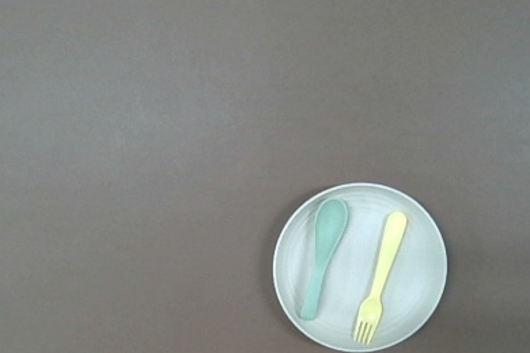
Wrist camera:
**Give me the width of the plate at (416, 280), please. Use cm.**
About 20.3 cm, judging by the image.

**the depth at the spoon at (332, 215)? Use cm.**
The spoon at (332, 215) sits about 60.9 cm away.

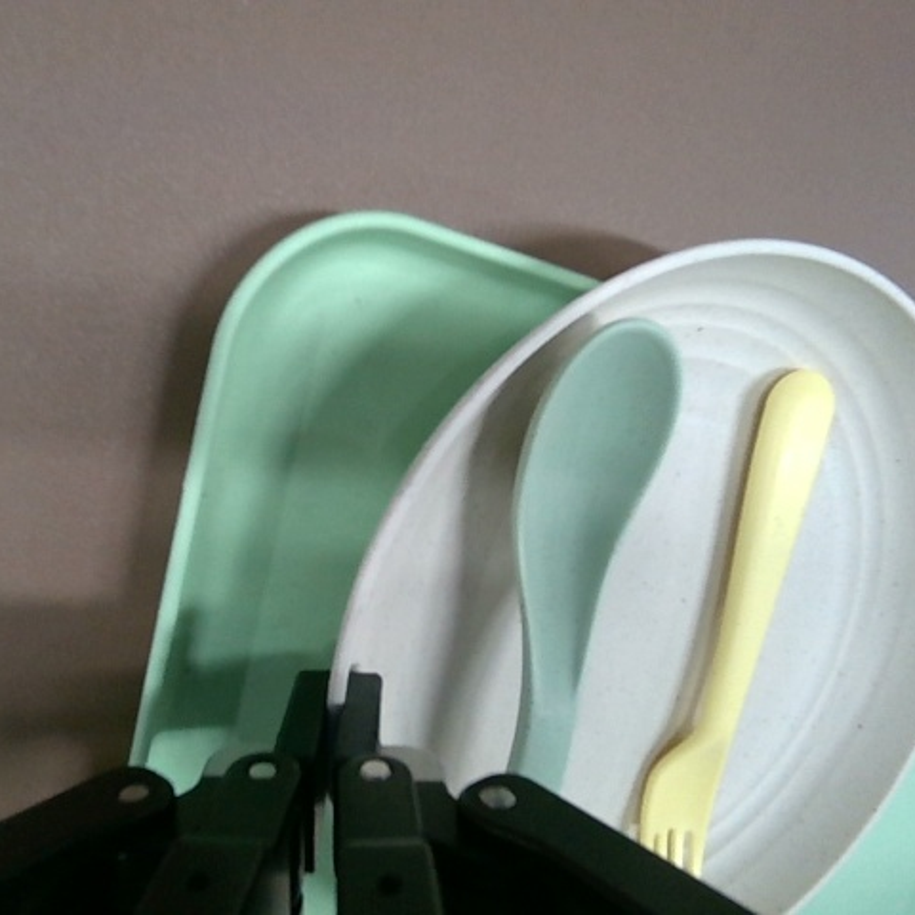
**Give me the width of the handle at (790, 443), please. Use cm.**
About 1.4 cm, judging by the image.

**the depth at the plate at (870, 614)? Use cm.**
The plate at (870, 614) sits about 19.8 cm away.

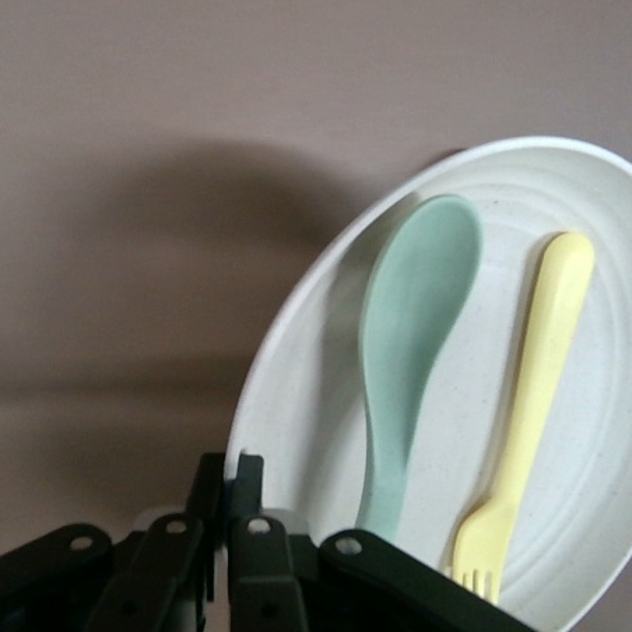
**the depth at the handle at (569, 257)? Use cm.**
The handle at (569, 257) sits about 16.9 cm away.

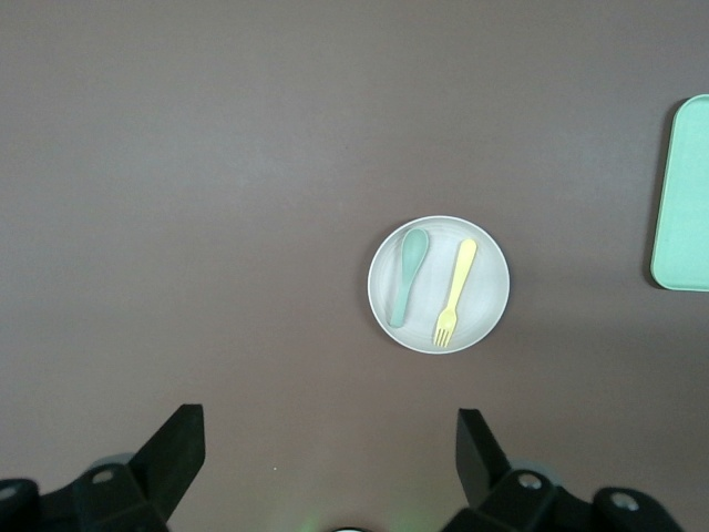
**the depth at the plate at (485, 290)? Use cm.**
The plate at (485, 290) sits about 62.4 cm away.

